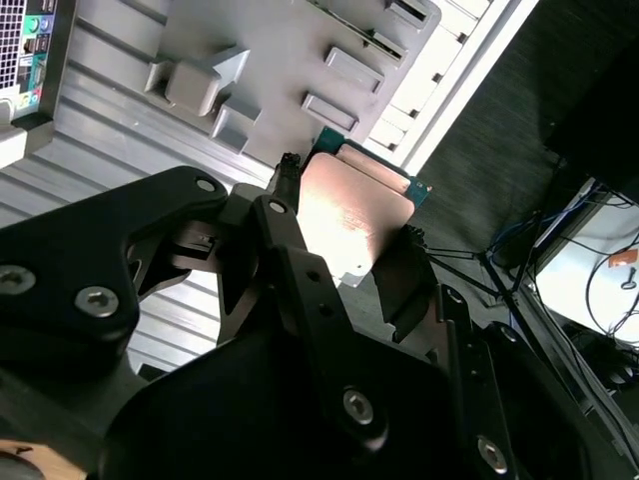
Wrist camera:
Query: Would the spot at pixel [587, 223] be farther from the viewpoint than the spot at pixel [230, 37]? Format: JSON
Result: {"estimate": true}
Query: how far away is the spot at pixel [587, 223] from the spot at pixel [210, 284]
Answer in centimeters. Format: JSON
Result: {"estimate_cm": 123.3}
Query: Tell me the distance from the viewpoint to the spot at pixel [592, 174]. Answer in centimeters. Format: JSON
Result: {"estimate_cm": 103.2}
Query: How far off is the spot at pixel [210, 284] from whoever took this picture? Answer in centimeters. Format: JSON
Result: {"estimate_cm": 51.9}
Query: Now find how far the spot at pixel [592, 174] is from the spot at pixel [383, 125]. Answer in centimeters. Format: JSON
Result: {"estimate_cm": 90.4}
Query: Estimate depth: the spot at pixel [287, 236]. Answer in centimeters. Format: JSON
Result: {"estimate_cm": 9.7}
